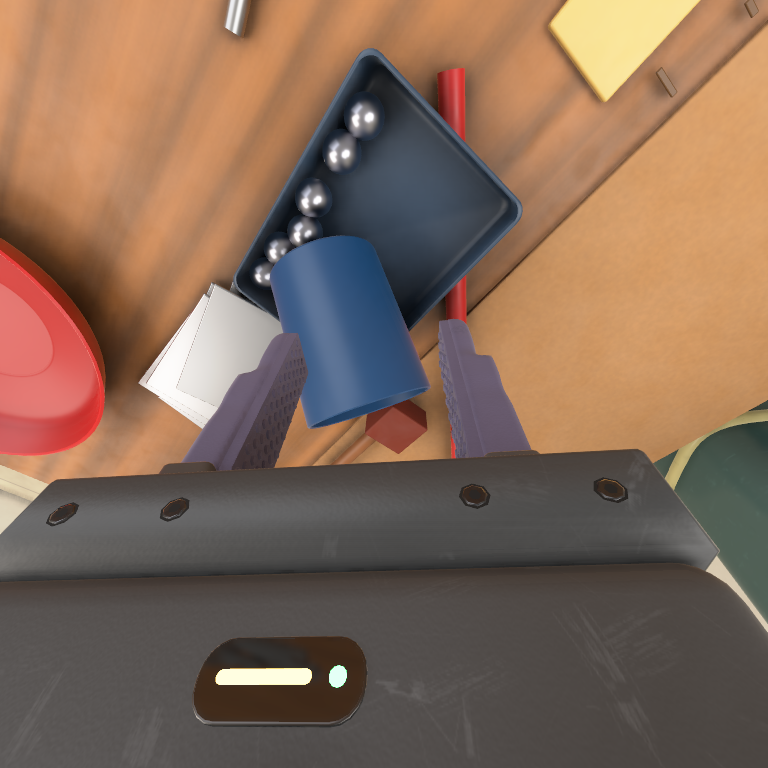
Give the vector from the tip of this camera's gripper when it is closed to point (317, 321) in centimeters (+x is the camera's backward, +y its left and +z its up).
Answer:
(-7.4, 3.5, 2.3)

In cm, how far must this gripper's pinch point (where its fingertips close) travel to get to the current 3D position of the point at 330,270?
10.0

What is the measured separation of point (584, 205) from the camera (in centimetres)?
27.8

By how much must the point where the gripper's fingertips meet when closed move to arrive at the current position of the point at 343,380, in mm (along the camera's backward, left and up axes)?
(-67, 18, -13)

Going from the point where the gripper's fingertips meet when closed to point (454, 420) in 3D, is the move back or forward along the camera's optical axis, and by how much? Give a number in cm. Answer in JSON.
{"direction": "back", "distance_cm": 4.7}

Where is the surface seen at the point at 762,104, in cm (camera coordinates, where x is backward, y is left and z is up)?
(-24.2, -24.7, 18.3)

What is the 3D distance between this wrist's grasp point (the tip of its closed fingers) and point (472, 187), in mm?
175

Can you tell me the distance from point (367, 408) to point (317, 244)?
13.1 cm

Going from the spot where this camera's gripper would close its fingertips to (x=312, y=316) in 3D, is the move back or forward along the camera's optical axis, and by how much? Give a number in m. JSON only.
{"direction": "forward", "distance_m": 0.076}

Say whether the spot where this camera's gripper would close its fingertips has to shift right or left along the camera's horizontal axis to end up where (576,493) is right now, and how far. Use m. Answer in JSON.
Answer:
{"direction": "right", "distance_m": 0.035}

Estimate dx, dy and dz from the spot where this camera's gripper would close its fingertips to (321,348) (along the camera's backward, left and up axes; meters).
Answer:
(-0.072, 0.032, 0.007)

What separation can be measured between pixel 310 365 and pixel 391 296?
0.240 feet

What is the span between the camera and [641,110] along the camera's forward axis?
0.820ft

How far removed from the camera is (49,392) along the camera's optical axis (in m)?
0.388

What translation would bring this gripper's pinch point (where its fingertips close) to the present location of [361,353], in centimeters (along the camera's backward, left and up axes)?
(-6.9, 0.8, 0.3)

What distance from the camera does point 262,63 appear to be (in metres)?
0.242

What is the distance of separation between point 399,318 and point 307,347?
6.4cm

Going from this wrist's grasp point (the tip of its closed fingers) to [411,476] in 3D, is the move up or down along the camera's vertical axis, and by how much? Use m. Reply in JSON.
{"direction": "down", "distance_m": 0.031}

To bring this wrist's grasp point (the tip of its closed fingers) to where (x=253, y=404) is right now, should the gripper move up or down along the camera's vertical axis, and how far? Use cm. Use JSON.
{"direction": "down", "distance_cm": 2.1}

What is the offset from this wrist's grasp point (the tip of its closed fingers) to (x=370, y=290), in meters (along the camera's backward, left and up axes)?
(-0.083, 0.003, 0.045)
